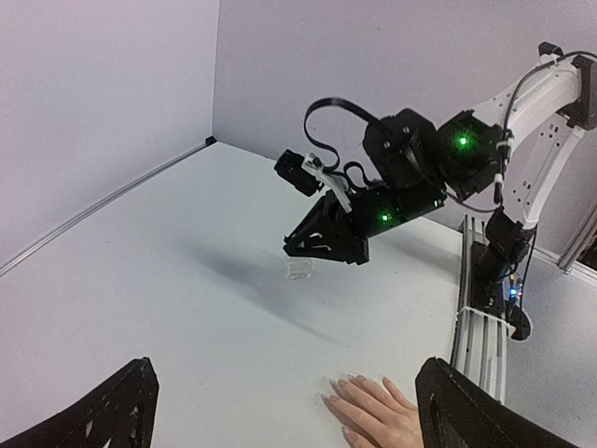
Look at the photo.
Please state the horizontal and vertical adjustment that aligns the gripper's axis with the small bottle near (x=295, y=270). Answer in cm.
0.5 right and 19.3 down

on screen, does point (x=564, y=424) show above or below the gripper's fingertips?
below

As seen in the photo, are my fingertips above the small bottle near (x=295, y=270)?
no

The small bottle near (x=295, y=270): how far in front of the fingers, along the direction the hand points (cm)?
34.1

